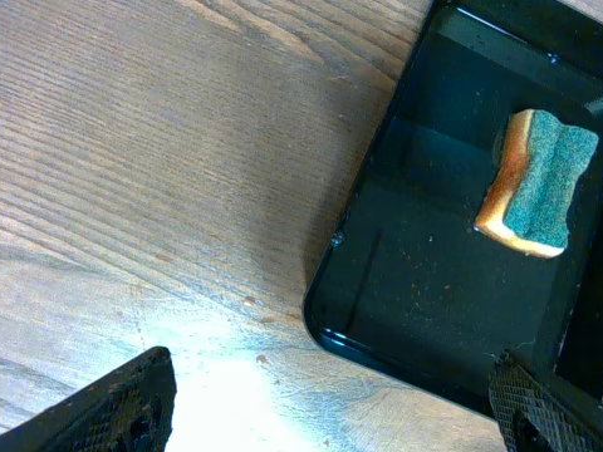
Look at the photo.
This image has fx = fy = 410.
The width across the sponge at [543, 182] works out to 50 millimetres.
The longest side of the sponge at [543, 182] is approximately 91 millimetres.
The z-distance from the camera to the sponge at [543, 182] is 264 millimetres.
